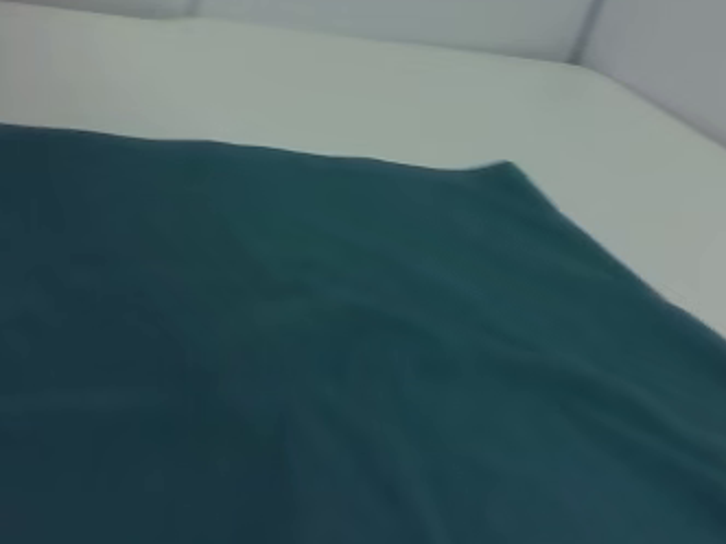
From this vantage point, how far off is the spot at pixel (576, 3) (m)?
Looks like 1.124 m.
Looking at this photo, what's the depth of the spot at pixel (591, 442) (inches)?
Around 21.7 in.
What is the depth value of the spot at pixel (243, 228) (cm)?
Maybe 62.5 cm.
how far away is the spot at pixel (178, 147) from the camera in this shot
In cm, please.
Maybe 68.0 cm.
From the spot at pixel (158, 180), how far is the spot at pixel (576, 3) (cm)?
Approximately 58.7 cm.
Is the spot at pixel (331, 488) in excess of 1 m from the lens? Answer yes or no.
no
